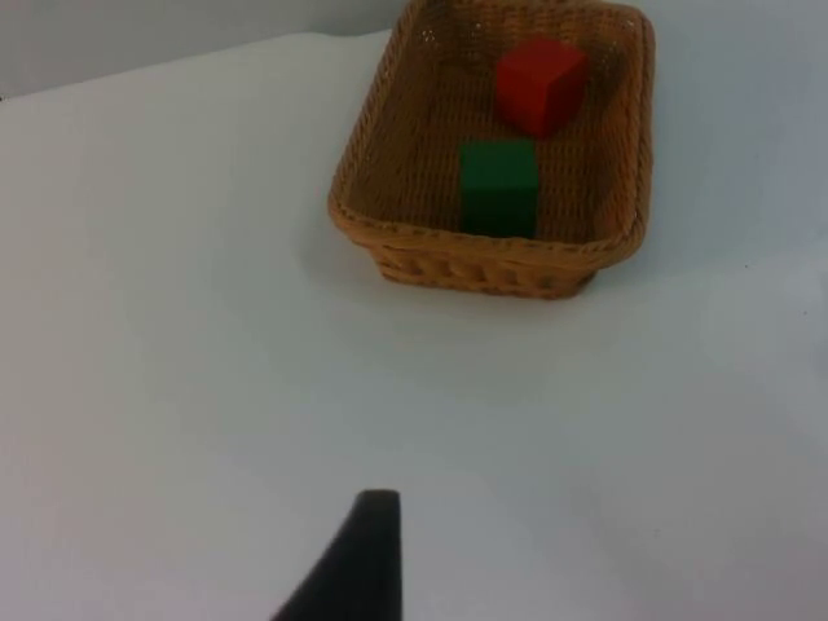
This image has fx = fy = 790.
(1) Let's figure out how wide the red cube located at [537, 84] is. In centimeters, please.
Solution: 7.0 cm
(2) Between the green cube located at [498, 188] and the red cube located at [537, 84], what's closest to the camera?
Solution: The green cube
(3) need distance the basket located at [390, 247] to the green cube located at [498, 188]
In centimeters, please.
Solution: 8.0 cm
